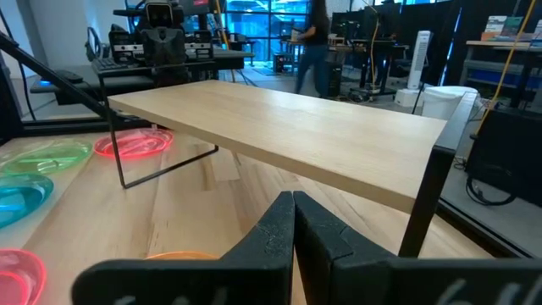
From the viewpoint of this photo, point column 174, row 230 is 0.347 m away.
Depth comparison of point column 355, row 175 and point column 524, row 235: the farther is point column 524, row 235.
For point column 475, row 191 versus point column 201, row 228, closer to the camera is point column 201, row 228.
